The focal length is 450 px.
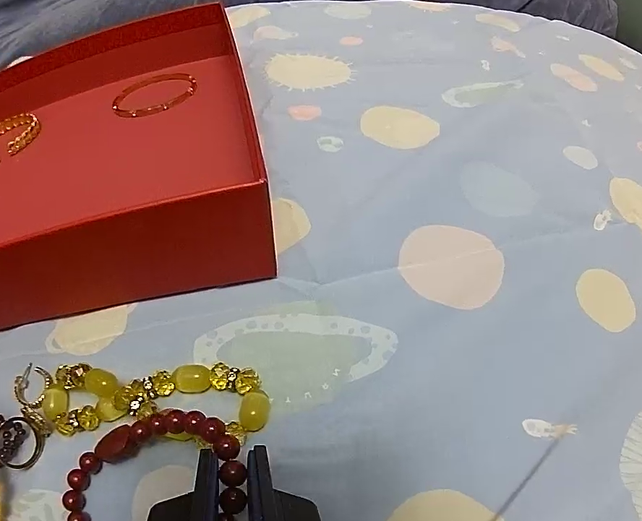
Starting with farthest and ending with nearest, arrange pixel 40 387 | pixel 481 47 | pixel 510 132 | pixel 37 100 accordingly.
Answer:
pixel 481 47 → pixel 37 100 → pixel 510 132 → pixel 40 387

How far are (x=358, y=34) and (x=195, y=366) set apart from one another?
327 mm

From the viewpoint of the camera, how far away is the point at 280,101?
0.274 m

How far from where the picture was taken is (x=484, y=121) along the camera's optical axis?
10.33 inches

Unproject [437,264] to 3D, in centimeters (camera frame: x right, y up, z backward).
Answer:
(4.9, 0.0, -18.6)

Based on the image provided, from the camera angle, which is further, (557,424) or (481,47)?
(481,47)

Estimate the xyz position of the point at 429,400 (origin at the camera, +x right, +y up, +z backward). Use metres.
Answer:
(0.039, -0.046, -0.147)

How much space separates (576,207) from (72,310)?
0.832 ft

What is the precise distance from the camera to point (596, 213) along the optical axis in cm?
21.3

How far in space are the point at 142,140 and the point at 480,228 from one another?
197 millimetres

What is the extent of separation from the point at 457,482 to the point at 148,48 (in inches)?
13.60

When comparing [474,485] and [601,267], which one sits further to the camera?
[601,267]

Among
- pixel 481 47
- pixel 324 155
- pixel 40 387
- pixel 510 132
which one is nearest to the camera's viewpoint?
pixel 40 387

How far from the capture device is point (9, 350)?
160mm

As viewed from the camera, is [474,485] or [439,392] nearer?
[474,485]

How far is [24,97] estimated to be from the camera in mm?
299

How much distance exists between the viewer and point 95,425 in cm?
13.8

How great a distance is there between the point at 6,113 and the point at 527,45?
1.549 ft

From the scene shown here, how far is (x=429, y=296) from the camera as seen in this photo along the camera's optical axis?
0.175m

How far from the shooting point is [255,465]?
0.103 m

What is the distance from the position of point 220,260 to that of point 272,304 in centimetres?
2.6

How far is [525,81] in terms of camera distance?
0.310m

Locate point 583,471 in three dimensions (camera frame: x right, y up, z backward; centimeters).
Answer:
(9.8, -6.7, -12.7)
